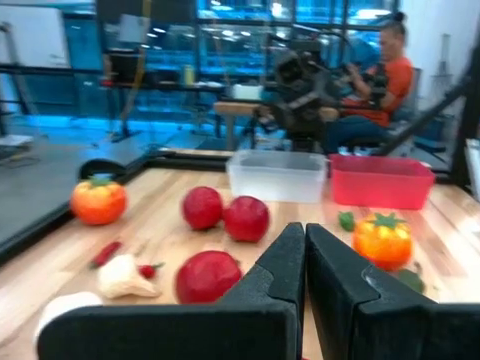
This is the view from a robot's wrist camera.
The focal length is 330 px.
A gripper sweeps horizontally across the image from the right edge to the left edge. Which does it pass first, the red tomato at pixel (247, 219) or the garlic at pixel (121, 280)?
The red tomato
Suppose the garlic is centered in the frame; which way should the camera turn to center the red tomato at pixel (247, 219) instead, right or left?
Right
